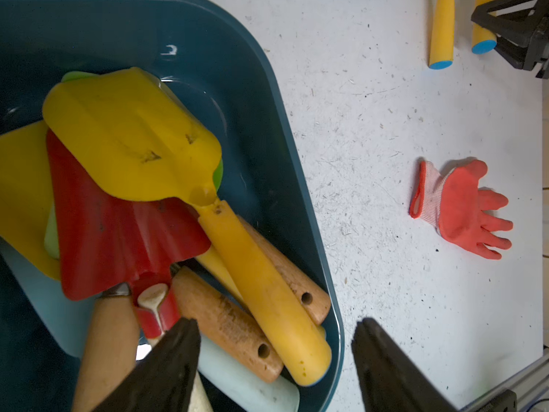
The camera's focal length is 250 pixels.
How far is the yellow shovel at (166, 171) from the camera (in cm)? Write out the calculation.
True size ≈ 17.8 cm
Edges: (78, 79), (314, 324)
Size in pixels = √((314 - 78)² + (324 - 79)²) = 340 px
Depth = focal length × true size / size in pixels = 250 × 17.8 / 340 = 13.1 cm
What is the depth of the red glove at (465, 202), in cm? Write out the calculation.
True size ≈ 11.9 cm
Edges: (456, 244), (476, 160)
Size in pixels = √((476 - 456)² + (244 - 160)²) = 86 px
Depth = focal length × true size / size in pixels = 250 × 11.9 / 86 = 34.6 cm
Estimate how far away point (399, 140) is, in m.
0.296
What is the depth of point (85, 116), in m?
0.123
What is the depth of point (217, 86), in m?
0.187
